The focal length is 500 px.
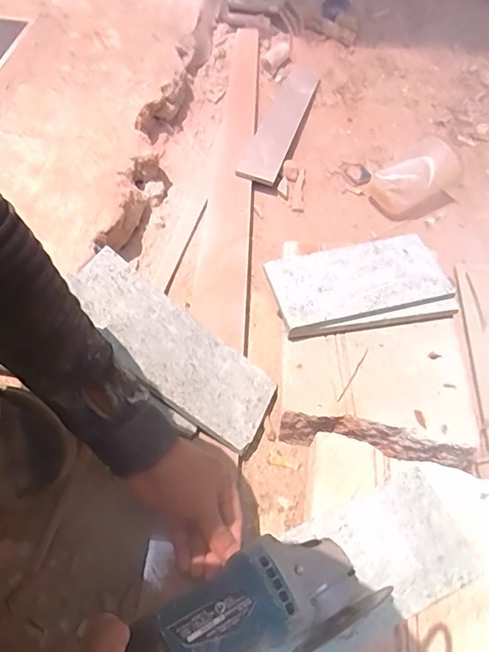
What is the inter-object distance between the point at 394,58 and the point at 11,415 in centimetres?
94.3

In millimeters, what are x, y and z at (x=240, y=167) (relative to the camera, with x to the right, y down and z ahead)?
(-6, -245, 781)

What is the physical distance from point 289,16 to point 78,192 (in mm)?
669

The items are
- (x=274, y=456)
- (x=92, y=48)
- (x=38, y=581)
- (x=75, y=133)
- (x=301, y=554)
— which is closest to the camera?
(x=301, y=554)

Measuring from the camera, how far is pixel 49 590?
476 mm

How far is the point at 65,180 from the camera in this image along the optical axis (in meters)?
0.677

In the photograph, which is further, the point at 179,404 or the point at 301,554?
the point at 179,404

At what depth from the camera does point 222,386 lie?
555 mm

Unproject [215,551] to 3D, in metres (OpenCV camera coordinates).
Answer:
(-0.025, 0.193, 0.430)

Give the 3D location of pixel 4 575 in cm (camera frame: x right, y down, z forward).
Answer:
(-22.5, 23.4, 47.2)

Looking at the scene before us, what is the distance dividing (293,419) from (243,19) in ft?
2.876

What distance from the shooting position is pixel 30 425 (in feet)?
1.524

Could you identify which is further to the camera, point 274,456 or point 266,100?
point 266,100

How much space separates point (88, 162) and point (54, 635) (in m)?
0.568

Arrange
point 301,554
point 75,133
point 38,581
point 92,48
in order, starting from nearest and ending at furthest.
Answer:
point 301,554 < point 38,581 < point 75,133 < point 92,48

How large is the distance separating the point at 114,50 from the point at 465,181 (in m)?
0.631

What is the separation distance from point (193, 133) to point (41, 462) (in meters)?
0.611

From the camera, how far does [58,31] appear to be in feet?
2.923

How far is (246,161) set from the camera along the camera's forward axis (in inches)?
30.96

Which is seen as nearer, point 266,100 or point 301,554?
point 301,554

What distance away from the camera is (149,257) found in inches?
27.73

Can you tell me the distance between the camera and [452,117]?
0.897 meters

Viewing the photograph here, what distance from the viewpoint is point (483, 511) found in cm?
46.5
